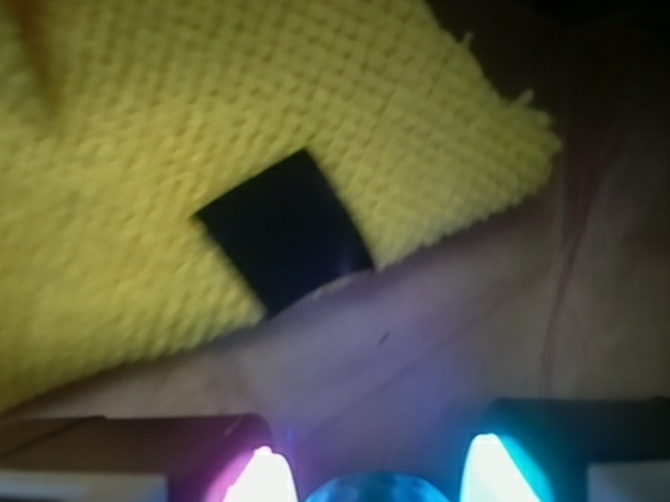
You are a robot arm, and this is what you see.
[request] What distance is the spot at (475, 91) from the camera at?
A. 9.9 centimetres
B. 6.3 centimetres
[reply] B.
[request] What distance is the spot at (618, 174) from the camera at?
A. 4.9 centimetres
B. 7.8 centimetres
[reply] B.
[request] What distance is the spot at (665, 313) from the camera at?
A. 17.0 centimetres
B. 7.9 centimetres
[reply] B.
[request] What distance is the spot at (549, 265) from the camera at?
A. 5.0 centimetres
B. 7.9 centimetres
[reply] B.
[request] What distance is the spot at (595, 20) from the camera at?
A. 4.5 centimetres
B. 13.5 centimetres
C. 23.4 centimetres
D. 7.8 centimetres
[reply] D.
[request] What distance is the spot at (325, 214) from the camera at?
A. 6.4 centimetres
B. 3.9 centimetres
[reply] A.
